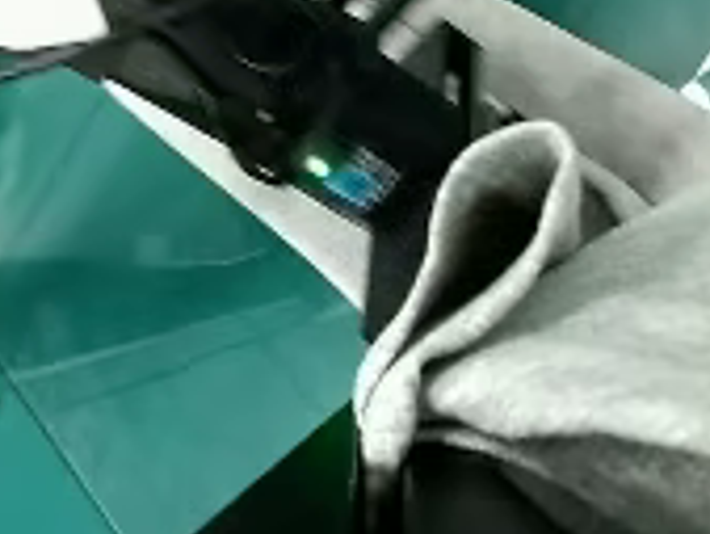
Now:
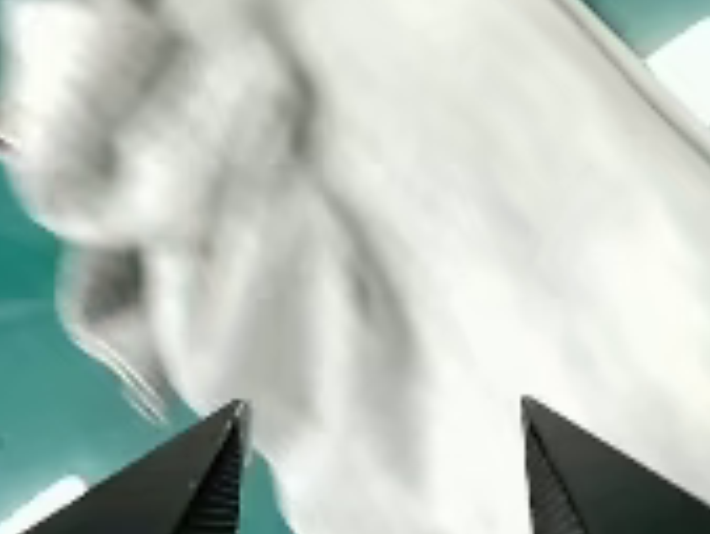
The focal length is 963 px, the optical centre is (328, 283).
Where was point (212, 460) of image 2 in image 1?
on the gripper
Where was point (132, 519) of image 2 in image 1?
on the gripper
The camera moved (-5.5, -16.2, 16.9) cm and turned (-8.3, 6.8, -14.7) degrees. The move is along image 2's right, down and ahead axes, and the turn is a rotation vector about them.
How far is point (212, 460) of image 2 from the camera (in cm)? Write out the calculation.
In image 1: it moves with the camera, so can't triangulate
Depth ≈ 14.0 cm
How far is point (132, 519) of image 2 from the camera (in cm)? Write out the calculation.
In image 1: it moves with the camera, so can't triangulate
Depth ≈ 11.7 cm
